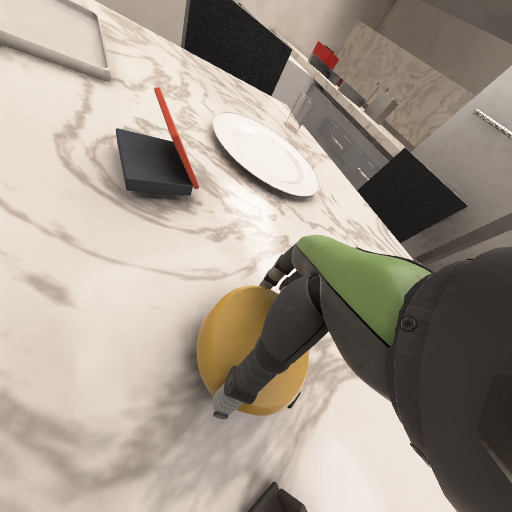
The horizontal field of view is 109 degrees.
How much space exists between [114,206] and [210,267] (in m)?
0.136

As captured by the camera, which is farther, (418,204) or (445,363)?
(418,204)

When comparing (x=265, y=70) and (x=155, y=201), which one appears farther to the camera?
(x=265, y=70)

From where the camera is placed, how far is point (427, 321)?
4.1cm

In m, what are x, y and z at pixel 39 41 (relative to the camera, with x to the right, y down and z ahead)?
(-0.361, -0.358, 0.302)

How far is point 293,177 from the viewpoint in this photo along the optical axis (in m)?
0.499

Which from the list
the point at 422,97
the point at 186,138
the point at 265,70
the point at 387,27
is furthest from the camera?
the point at 387,27

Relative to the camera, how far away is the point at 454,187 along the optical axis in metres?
1.319

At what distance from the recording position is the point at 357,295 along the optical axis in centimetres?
6.2

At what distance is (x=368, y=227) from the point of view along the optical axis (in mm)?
582

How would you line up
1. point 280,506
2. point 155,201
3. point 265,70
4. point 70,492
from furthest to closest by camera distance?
point 265,70 → point 155,201 → point 280,506 → point 70,492

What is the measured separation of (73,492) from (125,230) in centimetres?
20.4

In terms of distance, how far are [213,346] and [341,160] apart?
222.0cm

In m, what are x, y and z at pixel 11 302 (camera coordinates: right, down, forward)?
(-0.188, 0.036, 0.139)

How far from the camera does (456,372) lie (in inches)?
1.25

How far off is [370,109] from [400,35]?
178.6 cm

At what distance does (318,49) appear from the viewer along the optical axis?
7.520 feet

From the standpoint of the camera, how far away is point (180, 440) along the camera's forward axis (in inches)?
5.63

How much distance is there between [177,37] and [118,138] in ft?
10.150

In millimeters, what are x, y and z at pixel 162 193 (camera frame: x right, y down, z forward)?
(-136, -91, 263)

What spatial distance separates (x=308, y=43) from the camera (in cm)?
261.5

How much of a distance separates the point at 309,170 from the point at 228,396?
59.2 cm

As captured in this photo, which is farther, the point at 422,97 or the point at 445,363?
the point at 422,97
